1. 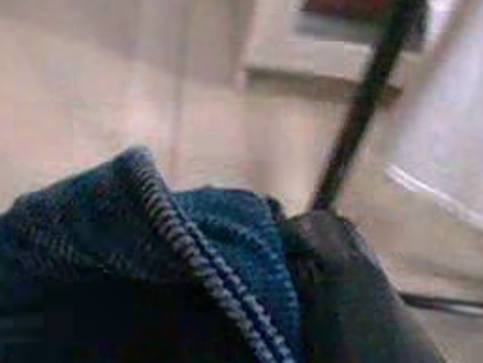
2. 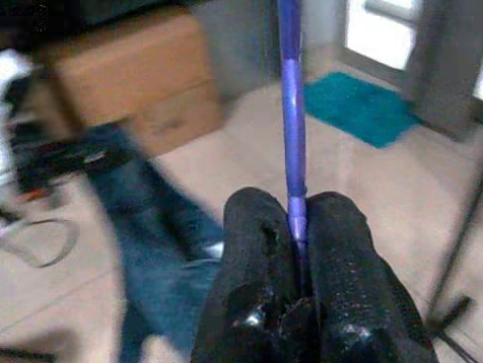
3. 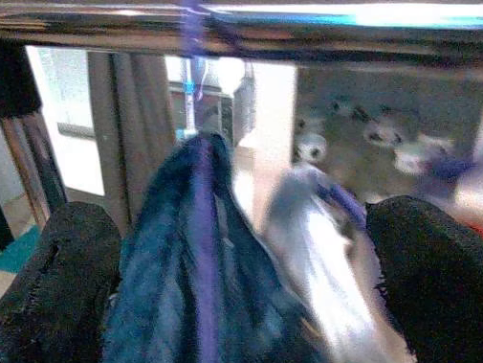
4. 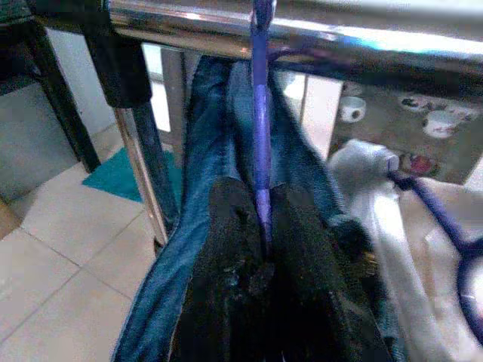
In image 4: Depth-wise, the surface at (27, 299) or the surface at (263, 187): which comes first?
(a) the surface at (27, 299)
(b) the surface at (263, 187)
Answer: (b)
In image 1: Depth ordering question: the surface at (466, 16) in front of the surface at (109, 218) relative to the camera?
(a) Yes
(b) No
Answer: (b)
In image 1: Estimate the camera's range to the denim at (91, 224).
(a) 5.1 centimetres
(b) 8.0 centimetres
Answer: (b)
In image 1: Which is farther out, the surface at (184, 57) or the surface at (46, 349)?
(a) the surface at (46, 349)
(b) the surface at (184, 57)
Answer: (b)
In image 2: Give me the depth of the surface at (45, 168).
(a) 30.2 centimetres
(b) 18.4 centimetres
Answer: (a)
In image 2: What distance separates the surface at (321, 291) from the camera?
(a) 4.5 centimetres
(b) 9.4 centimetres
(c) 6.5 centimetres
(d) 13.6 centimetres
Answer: (c)
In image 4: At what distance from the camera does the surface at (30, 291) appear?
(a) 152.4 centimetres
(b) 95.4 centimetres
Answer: (b)
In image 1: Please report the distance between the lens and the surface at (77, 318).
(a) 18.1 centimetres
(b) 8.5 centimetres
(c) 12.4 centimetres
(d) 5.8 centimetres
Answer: (b)
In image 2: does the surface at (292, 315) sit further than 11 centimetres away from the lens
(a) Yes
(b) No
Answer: (b)
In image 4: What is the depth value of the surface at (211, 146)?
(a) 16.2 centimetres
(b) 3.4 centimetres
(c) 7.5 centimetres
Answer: (a)
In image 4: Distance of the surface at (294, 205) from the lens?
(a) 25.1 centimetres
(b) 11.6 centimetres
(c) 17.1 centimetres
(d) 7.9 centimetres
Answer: (d)
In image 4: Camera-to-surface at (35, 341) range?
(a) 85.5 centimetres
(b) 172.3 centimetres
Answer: (a)
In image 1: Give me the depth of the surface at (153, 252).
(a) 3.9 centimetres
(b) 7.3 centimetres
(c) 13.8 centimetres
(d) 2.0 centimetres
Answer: (b)
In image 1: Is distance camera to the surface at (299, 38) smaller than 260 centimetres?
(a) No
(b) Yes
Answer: (b)
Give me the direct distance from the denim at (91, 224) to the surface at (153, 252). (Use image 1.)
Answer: 1.0 centimetres.
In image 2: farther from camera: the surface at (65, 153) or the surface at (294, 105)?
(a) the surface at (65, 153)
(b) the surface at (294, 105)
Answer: (a)
